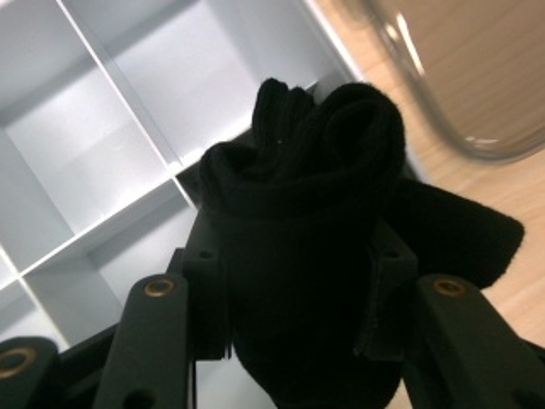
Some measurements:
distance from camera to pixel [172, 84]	17.6 centimetres
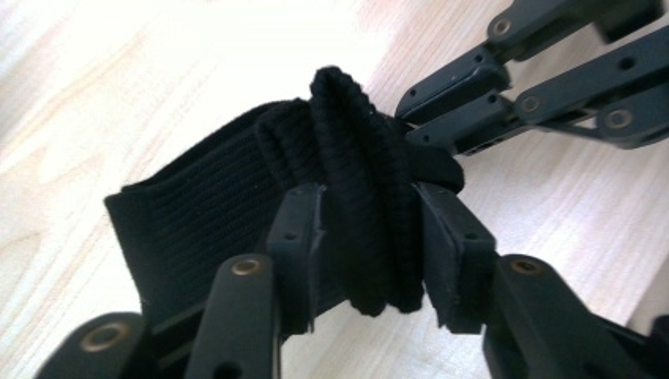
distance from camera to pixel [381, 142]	9.8 centimetres
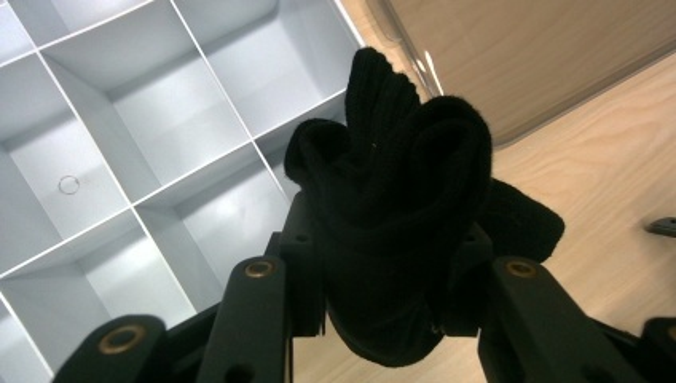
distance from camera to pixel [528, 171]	24.3 centimetres
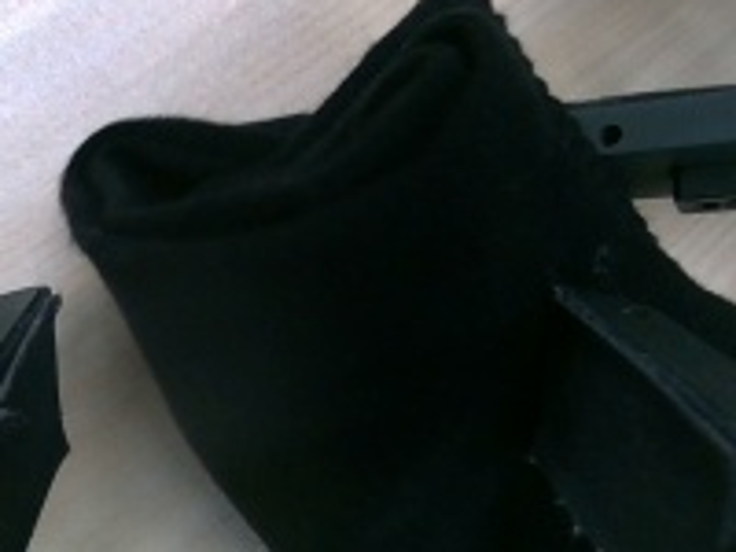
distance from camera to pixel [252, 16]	12.8 centimetres
